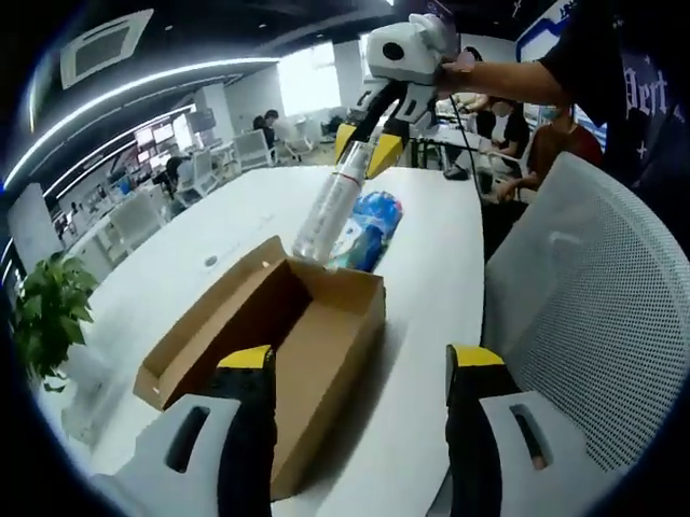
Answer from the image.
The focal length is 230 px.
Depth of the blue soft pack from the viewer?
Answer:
roughly 42.4 cm
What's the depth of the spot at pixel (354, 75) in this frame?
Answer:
roughly 402.7 cm
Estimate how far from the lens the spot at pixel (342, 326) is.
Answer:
roughly 32.7 cm
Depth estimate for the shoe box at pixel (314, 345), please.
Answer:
roughly 30.6 cm
